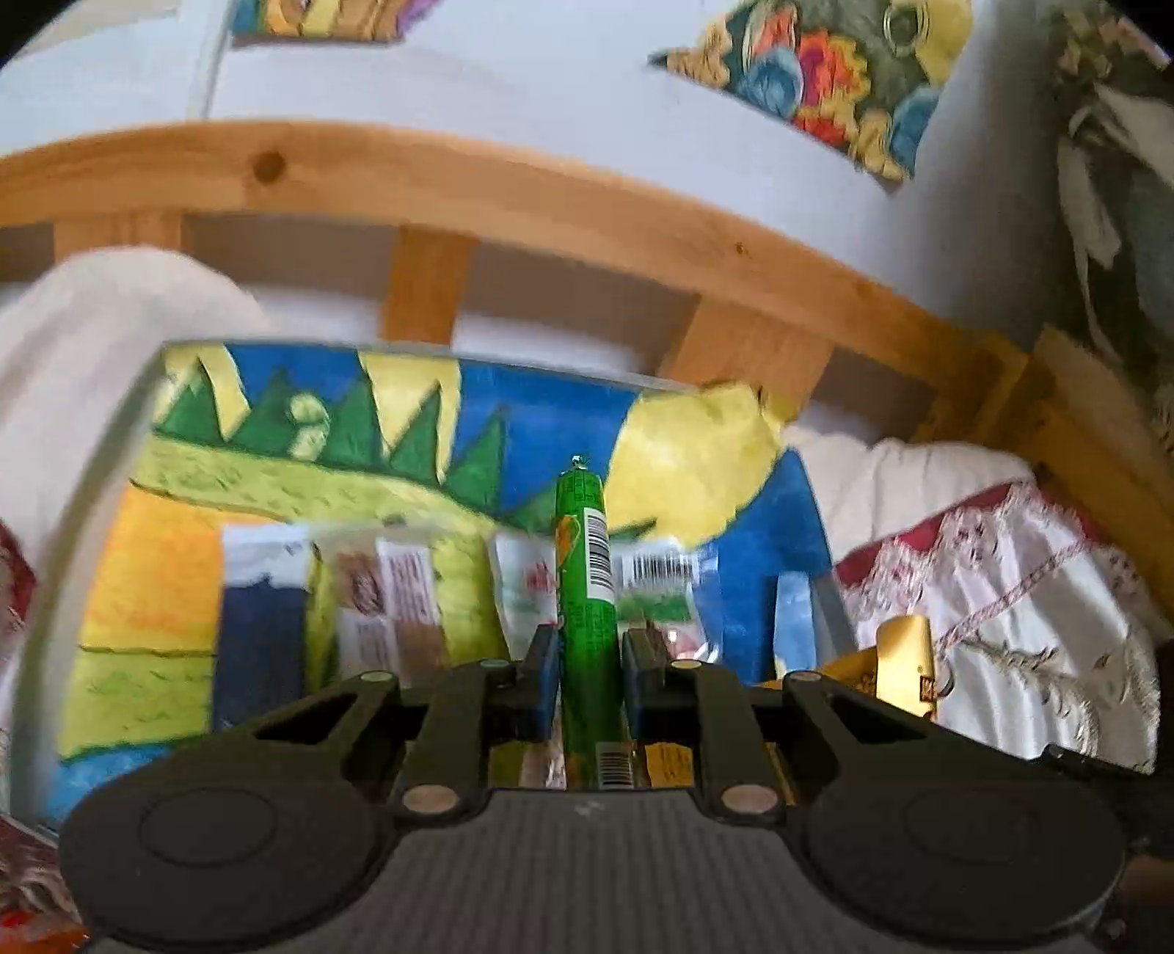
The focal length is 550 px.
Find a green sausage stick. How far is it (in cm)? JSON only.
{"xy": [585, 587], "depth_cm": 15.1}
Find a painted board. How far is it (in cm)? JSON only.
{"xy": [183, 587], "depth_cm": 18.1}
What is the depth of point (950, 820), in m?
0.047
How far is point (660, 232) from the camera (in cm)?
28.3
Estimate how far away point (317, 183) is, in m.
0.227
